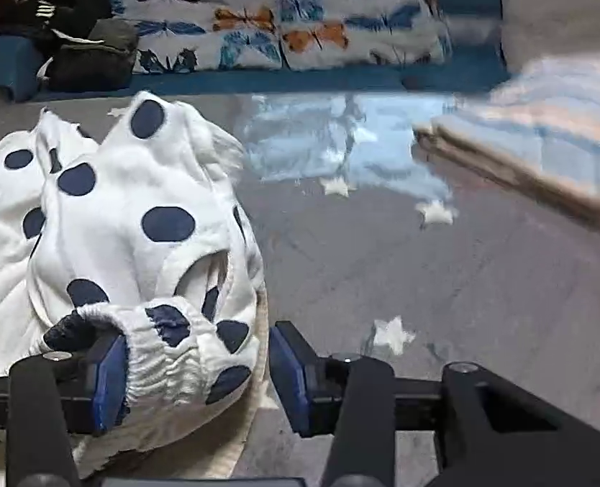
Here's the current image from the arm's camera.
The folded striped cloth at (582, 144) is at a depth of 0.351 metres.
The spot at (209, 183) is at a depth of 0.204 metres.
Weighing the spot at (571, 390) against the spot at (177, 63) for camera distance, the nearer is the spot at (571, 390).
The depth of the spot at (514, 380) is 0.235 metres.
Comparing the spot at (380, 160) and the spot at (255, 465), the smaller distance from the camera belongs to the spot at (255, 465).
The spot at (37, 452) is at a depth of 0.061 metres.
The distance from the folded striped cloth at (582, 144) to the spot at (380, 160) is 0.159 metres.
